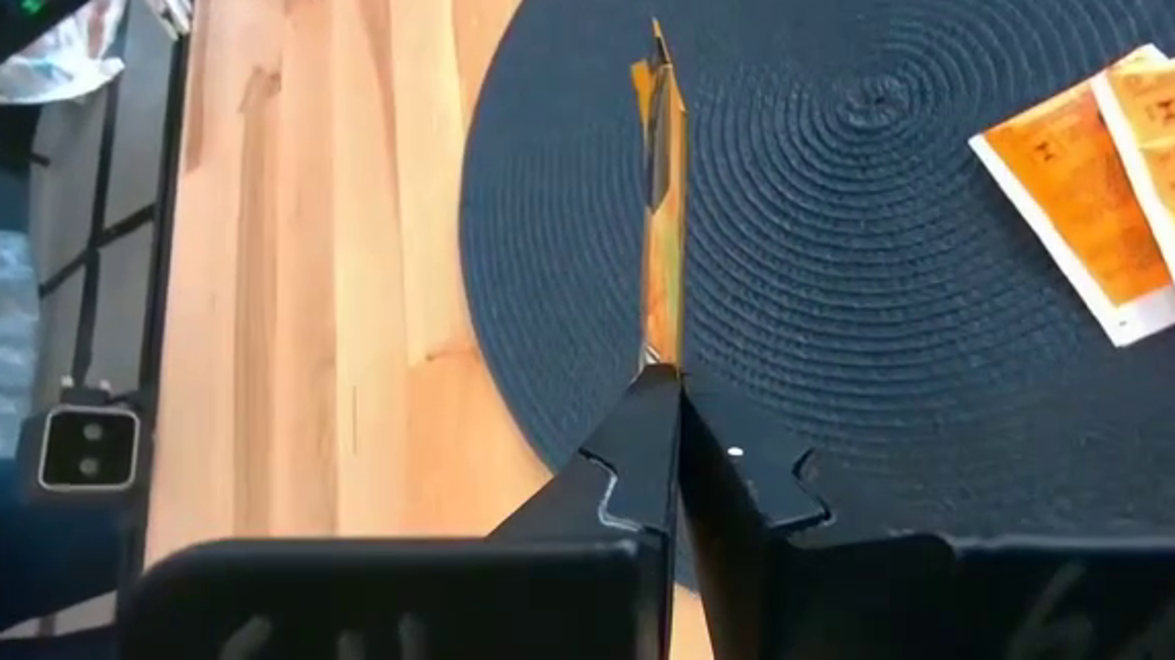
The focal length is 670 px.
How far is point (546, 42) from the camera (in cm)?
33.4
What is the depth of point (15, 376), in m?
1.837
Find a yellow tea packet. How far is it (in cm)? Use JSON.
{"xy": [1048, 156], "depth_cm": 21.7}
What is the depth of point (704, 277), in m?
0.263
